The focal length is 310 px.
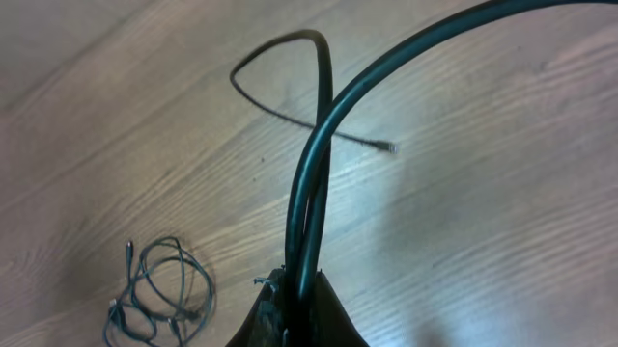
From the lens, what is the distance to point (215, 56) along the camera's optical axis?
0.469m

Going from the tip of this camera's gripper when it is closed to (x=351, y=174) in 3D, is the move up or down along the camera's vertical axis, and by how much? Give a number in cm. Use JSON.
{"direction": "up", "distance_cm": 3.1}

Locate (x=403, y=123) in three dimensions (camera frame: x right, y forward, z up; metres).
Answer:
(0.126, 0.409, 0.063)

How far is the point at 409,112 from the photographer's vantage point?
40.7 centimetres

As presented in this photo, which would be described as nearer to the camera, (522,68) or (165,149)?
(522,68)

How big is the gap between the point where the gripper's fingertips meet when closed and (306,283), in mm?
13

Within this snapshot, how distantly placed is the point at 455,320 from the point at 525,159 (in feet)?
0.720

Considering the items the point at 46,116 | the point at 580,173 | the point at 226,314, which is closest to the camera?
the point at 580,173

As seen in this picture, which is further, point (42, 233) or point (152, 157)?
point (42, 233)

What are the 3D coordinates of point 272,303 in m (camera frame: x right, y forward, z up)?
(-0.008, 0.070, -0.029)

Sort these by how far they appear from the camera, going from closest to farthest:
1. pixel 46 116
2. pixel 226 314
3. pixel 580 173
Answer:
pixel 580 173 → pixel 226 314 → pixel 46 116

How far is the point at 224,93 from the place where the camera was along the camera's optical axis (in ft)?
1.529

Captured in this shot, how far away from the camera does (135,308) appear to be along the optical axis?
1.646ft

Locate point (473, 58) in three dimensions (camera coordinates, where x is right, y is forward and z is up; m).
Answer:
(0.209, 0.389, 0.142)

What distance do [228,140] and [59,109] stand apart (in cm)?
32.6

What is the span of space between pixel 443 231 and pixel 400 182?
8.2cm

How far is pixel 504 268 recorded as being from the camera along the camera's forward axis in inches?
15.06

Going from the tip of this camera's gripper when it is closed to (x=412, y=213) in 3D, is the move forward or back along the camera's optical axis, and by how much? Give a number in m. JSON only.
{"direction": "forward", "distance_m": 0.312}

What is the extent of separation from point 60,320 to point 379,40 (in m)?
0.690

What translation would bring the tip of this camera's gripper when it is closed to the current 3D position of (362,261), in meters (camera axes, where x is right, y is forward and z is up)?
(0.076, 0.326, -0.086)

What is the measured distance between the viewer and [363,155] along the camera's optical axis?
42.1 centimetres

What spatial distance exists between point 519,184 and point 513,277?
0.374 ft

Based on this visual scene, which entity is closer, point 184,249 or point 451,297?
point 451,297

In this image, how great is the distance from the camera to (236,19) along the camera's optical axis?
0.462 m

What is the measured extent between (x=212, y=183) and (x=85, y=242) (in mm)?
261

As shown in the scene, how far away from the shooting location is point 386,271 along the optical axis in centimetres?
41.4

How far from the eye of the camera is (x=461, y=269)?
394 millimetres
